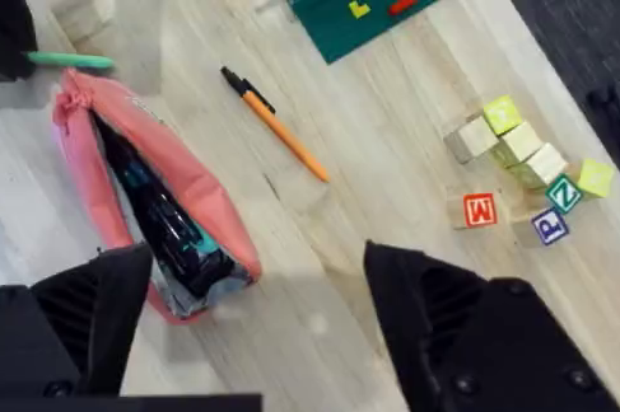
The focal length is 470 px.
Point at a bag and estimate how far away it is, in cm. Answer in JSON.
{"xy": [205, 196], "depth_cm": 35.9}
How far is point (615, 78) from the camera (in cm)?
139.2
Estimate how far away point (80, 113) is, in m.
0.346
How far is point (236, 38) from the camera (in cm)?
45.3
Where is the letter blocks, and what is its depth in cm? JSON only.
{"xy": [517, 141], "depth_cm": 43.9}
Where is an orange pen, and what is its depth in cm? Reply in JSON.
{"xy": [284, 134], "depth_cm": 44.3}
